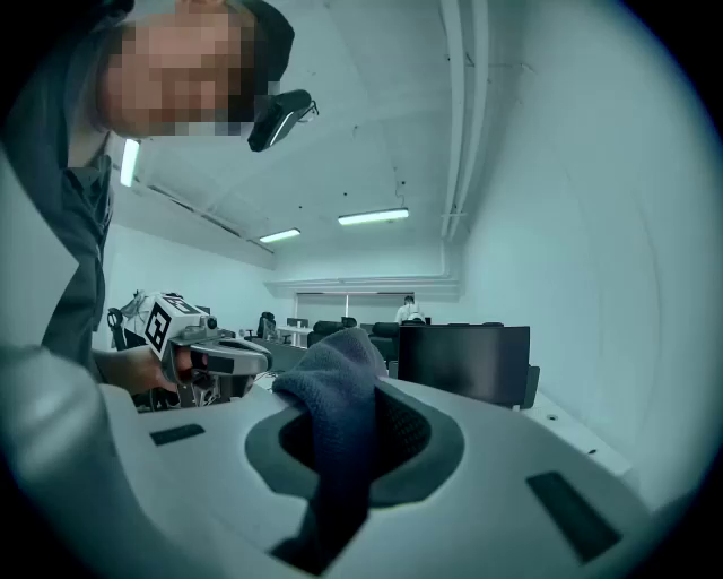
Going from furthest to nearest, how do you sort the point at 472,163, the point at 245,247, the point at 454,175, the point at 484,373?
the point at 245,247 → the point at 454,175 → the point at 472,163 → the point at 484,373

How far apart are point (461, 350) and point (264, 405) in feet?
2.73

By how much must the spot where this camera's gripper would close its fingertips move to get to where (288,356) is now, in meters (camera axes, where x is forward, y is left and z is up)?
(1.067, 0.524, -0.415)

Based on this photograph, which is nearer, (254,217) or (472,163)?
(472,163)

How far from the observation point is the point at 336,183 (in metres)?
2.73

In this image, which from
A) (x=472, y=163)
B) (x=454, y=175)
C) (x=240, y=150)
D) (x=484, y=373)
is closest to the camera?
(x=484, y=373)

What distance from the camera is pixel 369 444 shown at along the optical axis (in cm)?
8.0

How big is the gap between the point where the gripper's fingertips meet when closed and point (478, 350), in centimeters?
80.4

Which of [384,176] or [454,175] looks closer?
[454,175]

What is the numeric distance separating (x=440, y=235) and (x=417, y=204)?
3.070ft

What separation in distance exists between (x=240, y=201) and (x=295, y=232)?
1.53 meters

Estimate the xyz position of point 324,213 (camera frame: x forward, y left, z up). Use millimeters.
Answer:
(3545, 788, 1782)

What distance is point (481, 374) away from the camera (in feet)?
2.10

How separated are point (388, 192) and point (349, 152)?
1037 millimetres

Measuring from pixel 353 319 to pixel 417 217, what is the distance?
2.54 metres

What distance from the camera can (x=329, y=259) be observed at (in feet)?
14.53

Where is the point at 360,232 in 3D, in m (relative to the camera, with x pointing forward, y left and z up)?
(4.166, -0.014, 1.541)

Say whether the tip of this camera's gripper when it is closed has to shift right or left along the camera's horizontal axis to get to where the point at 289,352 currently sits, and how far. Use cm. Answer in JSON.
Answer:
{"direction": "left", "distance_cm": 51.4}

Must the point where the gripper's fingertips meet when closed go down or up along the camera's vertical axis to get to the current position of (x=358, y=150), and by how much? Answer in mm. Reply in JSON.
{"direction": "up", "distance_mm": 2127}

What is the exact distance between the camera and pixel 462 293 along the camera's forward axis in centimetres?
338.7

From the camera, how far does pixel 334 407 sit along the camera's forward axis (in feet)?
0.25

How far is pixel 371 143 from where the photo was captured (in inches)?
75.65

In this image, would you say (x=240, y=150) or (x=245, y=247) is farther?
(x=245, y=247)

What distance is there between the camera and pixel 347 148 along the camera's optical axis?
6.671ft

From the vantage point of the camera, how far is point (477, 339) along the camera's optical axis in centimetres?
67.6

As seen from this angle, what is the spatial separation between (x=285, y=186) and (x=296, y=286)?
2.86 metres

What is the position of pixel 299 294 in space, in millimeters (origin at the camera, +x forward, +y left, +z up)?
(5243, 1912, -33)
